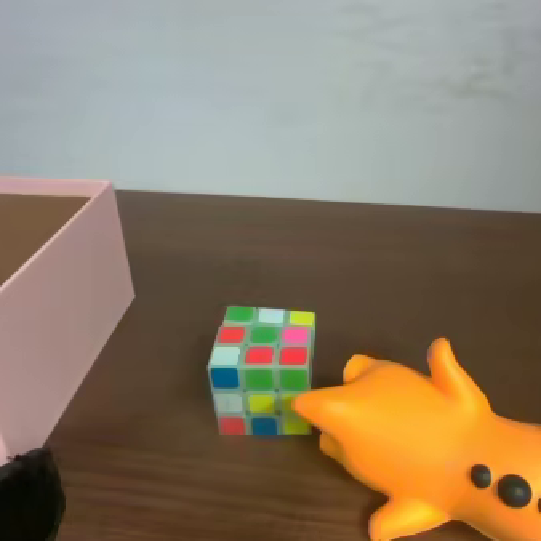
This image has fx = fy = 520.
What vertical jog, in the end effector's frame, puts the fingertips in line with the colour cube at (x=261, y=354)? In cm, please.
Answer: down: 8.7
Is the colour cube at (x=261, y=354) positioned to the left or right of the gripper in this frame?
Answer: left
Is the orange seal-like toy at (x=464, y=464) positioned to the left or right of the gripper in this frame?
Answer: right
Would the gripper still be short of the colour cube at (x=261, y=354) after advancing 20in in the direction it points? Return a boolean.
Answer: False
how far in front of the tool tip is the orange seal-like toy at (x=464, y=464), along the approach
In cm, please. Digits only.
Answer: 11.3
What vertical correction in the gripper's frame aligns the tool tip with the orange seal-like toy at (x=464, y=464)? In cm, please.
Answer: down: 10.4
